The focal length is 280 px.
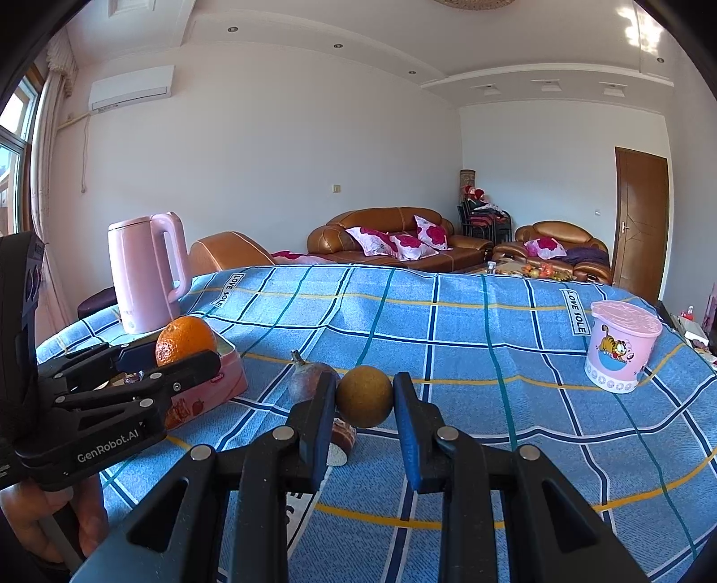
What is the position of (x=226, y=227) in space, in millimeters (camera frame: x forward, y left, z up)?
(2133, 1180, 712)

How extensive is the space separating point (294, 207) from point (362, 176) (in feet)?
3.02

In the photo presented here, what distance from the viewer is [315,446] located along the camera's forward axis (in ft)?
0.24

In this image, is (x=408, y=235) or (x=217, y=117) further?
(x=408, y=235)

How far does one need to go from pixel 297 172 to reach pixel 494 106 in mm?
3409

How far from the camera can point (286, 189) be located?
7.792ft

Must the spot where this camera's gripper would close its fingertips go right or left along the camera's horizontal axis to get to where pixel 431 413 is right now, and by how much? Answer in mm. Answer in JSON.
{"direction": "right", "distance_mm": 24}

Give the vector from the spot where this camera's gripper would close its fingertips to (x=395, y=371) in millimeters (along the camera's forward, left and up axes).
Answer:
(163, -35, -31)

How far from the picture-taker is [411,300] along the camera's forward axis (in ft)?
1.34

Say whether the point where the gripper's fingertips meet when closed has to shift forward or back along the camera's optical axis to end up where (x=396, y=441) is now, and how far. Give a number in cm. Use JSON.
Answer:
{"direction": "forward", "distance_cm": 7.1}

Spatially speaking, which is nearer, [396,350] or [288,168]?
[396,350]

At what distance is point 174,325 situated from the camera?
15.0 centimetres

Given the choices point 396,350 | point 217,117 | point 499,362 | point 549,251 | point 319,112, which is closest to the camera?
point 499,362

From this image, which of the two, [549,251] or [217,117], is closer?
[217,117]

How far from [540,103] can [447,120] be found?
5.176ft

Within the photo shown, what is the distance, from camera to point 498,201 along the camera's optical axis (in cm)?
364.4

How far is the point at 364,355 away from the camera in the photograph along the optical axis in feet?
1.05

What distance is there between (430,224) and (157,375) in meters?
3.27

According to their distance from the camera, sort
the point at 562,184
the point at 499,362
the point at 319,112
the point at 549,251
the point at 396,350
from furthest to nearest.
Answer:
the point at 562,184
the point at 549,251
the point at 319,112
the point at 396,350
the point at 499,362

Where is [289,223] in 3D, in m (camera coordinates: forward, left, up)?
(2.500, 0.698, 0.826)

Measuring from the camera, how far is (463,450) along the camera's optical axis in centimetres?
6.9

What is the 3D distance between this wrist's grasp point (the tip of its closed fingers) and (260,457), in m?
0.07

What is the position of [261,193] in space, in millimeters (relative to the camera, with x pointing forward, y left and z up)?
(2237, 918, 1048)

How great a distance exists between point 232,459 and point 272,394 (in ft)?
0.66

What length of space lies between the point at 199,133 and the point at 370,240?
1.85 meters

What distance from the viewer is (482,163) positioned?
12.040 feet

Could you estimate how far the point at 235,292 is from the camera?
48.5 centimetres
